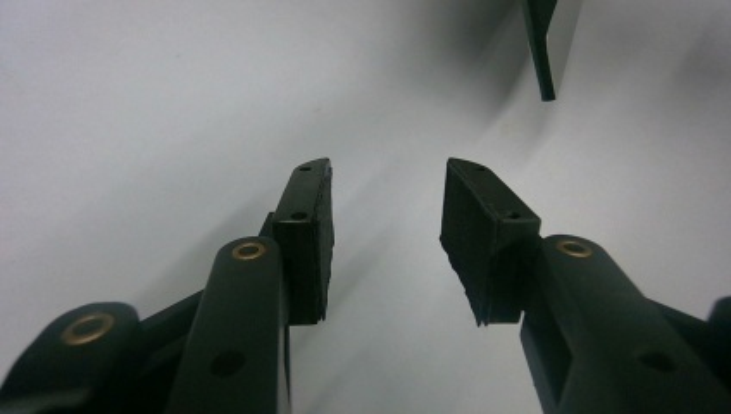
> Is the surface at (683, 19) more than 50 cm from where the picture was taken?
No.
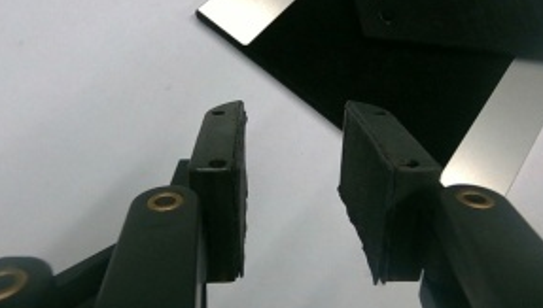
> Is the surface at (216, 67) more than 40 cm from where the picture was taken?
No.
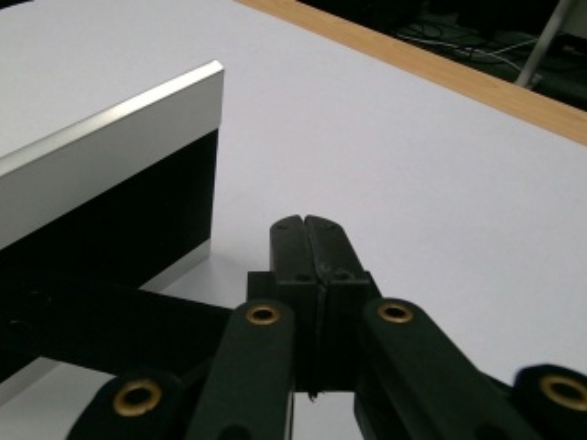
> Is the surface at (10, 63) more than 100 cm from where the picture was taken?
No.
